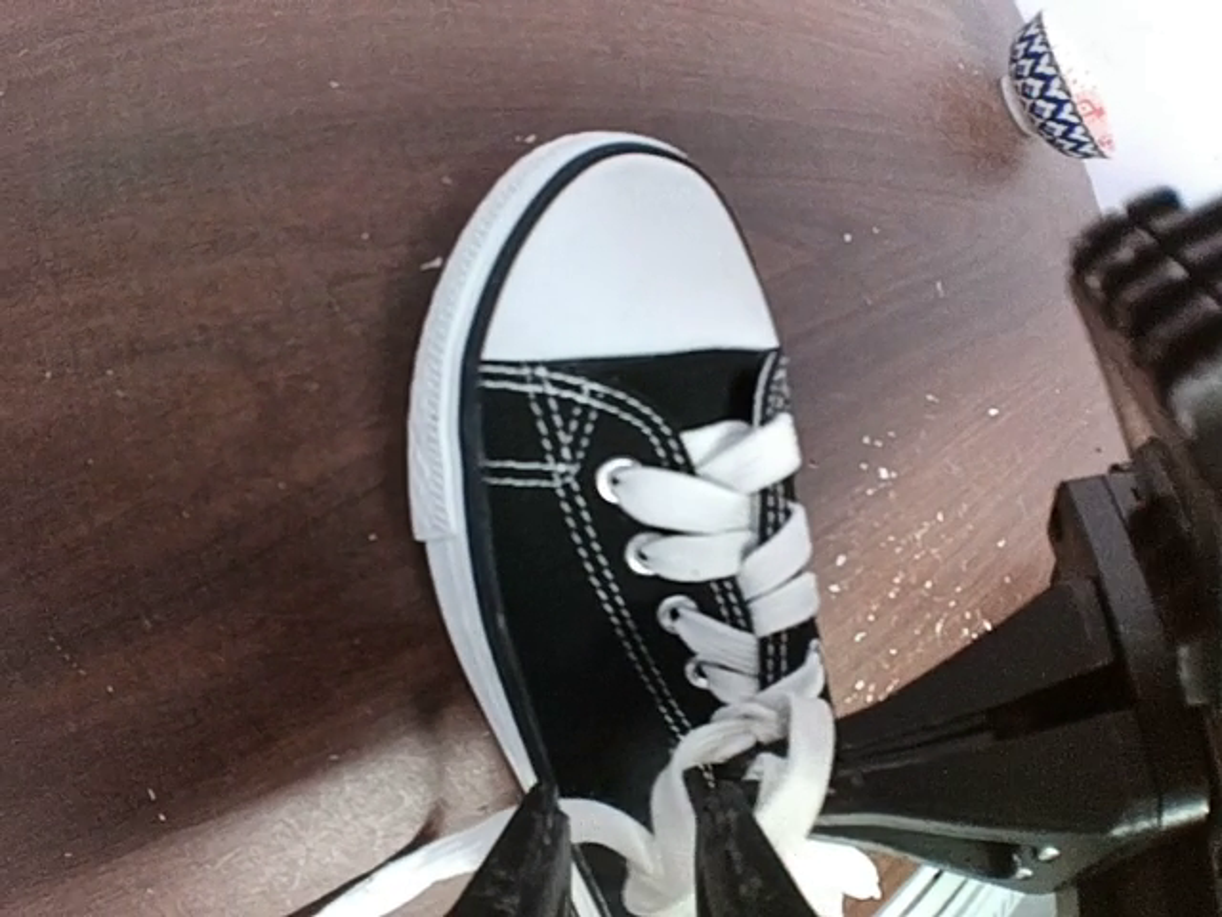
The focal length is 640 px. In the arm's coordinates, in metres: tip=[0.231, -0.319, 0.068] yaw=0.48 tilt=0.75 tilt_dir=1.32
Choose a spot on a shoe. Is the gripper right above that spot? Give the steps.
Shoe: at (608, 520)
Where the gripper would land: (540, 752)
Error right in the picture ~ 0.011 m
Error up in the picture ~ 0.049 m
Picture right, in the arm's axes = (cos(yaw), sin(yaw)) = (cos(0.48), sin(0.48)) = (0.887, 0.462)
Picture up, in the arm's axes = (-sin(yaw), cos(yaw)) = (-0.462, 0.887)
Move = error right * picture right + error up * picture up = 0.011 * (0.887, 0.462) + 0.049 * (-0.462, 0.887) = (-0.013, 0.049) m
Target = tip + move = (0.231, -0.319) + (-0.013, 0.049) = (0.218, -0.270) m
Distance to move = sqrt((-0.013)**2 + 0.049**2) = 0.051 m
Lined up (within 0.02 m)? 0.051 >= 0.02, so no
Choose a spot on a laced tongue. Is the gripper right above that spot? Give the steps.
Laced tongue: at (739, 459)
Where the gripper would land: (540, 752)
Error right in the picture ~ 0.032 m
Error up in the picture ~ 0.060 m
Picture right, in the arm's axes = (cos(yaw), sin(yaw)) = (cos(0.48), sin(0.48)) = (0.887, 0.462)
Picture up, in the arm's axes = (-sin(yaw), cos(yaw)) = (-0.462, 0.887)
Move = error right * picture right + error up * picture up = 0.032 * (0.887, 0.462) + 0.060 * (-0.462, 0.887) = (0.001, 0.068) m
Target = tip + move = (0.231, -0.319) + (0.001, 0.068) = (0.232, -0.251) m
Distance to move = sqrt(0.001**2 + 0.068**2) = 0.068 m
Lined up (within 0.02 m)? 0.068 >= 0.02, so no
